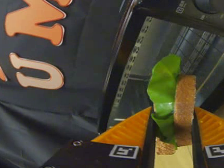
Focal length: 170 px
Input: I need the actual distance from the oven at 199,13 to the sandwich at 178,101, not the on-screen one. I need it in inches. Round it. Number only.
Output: 4
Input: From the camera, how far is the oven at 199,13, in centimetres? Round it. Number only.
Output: 12
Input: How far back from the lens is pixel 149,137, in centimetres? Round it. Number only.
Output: 10
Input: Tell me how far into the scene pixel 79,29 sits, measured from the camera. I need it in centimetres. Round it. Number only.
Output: 71
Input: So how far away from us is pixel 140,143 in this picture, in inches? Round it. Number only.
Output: 4
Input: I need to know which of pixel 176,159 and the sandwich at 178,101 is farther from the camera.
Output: pixel 176,159
